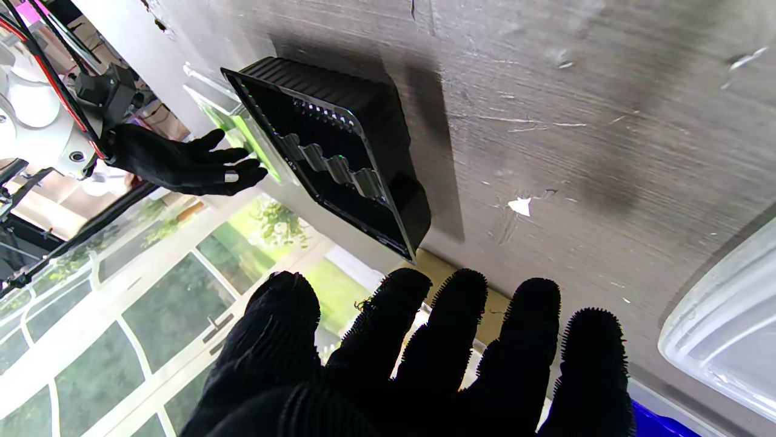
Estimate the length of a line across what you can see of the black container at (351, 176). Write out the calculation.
Physical span ≈ 15.5 cm
Opposite edges: (292, 61), (423, 237)
Span in the image = √((423 − 292)² + (237 − 61)²) = 219 px
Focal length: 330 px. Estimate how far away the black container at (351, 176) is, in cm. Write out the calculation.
Depth = focal length × physical span / span in the image = 330 × 15.5 / 219 = 23.4 cm
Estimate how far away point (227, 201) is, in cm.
86.7
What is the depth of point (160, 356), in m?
0.638
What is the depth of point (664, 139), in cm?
10.7
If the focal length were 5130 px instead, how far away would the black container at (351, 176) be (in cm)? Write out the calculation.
Depth = focal length × physical span / span in the image = 5130 × 15.5 / 219 = 363.1 cm
